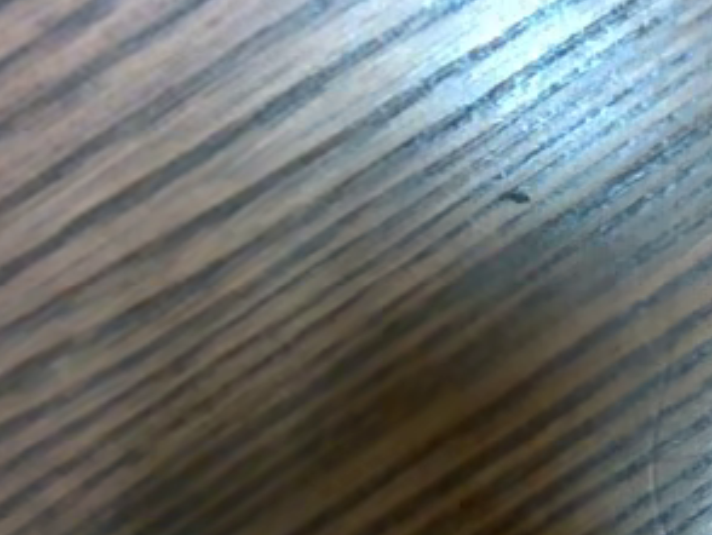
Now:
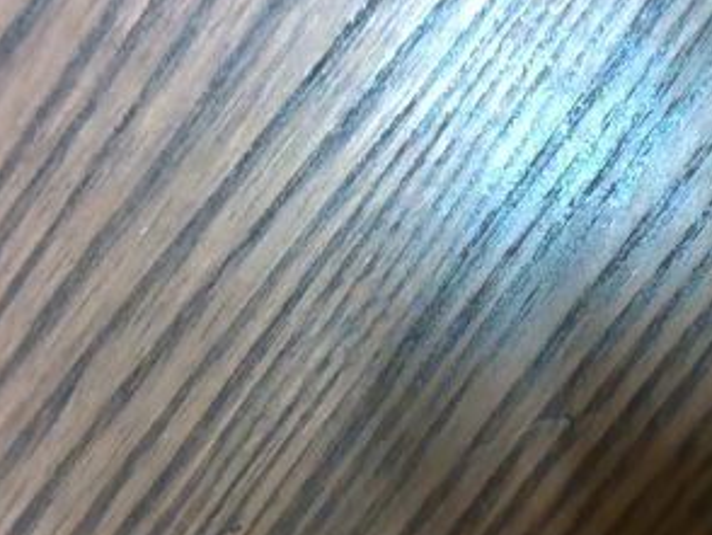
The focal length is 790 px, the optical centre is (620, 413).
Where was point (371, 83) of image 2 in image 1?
out of view
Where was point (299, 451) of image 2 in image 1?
[622, 140]
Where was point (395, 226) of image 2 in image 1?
out of view
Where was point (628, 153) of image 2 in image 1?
out of view
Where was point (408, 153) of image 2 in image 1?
out of view
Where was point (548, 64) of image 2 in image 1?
out of view
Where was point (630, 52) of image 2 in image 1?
out of view
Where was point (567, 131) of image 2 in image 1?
out of view
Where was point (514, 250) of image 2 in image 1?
out of view
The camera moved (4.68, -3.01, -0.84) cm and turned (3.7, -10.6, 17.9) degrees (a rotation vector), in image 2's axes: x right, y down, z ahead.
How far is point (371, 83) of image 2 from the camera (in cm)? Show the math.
In image 1: out of view, so can't triangulate
Depth ≈ 9.1 cm
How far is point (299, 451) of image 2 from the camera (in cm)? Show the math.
In image 1: (622, 140)
Lens distortion: small
Without the rotation = (622, 140) rotated by (-3.7, 10.6, -17.9) degrees = (690, 183)
Disparity in x = 690 − 299 = 391 px
Pixels from centre = 690 − 620 = 70 px
Depth = (focal length × move right − pixels from centre × move ahead) ÷ disparity = (790 × 4.68 − 70 × (-0.84)) ÷ 391 = (3697.2 − (-58.8)) ÷ 391 = 3756 ÷ 391 = 9.6 cm
